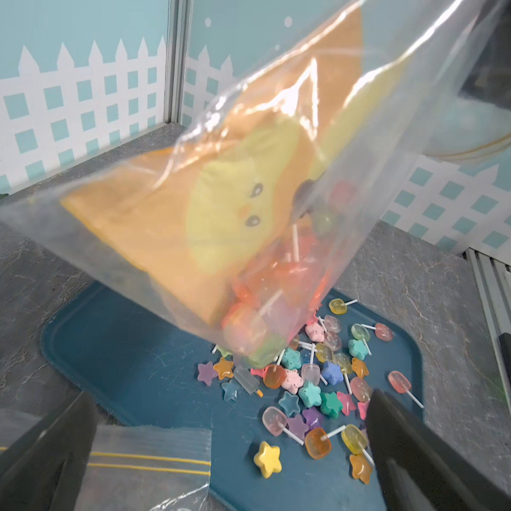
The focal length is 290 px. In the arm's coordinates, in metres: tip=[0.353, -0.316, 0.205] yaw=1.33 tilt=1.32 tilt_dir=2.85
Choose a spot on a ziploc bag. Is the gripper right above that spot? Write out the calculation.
Ziploc bag: at (149, 465)
Where the gripper would land: (186, 497)
Gap right in the picture ≈ -0.026 m
Gap up in the picture ≈ 0.014 m
Picture right, in the arm's axes = (cos(yaw), sin(yaw)) = (cos(1.33), sin(1.33)) = (0.238, 0.971)
Picture up, in the arm's axes = (-sin(yaw), cos(yaw)) = (-0.971, 0.238)
Move = gap right * picture right + gap up * picture up = -0.026 * (0.238, 0.971) + 0.014 * (-0.971, 0.238) = (-0.020, -0.022) m
Goal = tip + move = (0.353, -0.316) + (-0.020, -0.022) = (0.333, -0.338) m
Length of the move = sqrt((-0.020)^2 + (-0.022)^2) = 0.030 m
Lined up (within 0.02 m)? 0.030 >= 0.02, so no
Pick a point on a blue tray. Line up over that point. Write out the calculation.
Blue tray: at (121, 352)
Where the gripper would land: (186, 497)
Gap right in the picture ≈ -0.075 m
Gap up in the picture ≈ 0.116 m
Picture right, in the arm's axes = (cos(yaw), sin(yaw)) = (cos(1.33), sin(1.33)) = (0.238, 0.971)
Picture up, in the arm's axes = (-sin(yaw), cos(yaw)) = (-0.971, 0.238)
Move = gap right * picture right + gap up * picture up = -0.075 * (0.238, 0.971) + 0.116 * (-0.971, 0.238) = (-0.130, -0.045) m
Goal = tip + move = (0.353, -0.316) + (-0.130, -0.045) = (0.223, -0.361) m
Length of the move = sqrt((-0.130)^2 + (-0.045)^2) = 0.138 m
Lined up before the move (within 0.02 m)? 0.138 >= 0.02, so no
